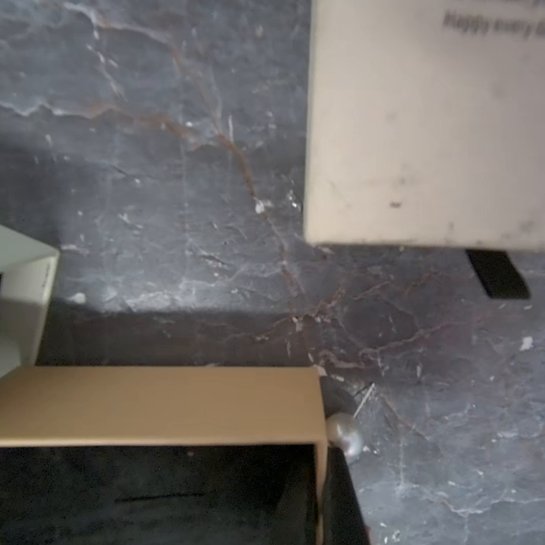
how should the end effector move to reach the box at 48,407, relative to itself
Looks like 65 mm to the left, 27 mm up and 0 mm back.
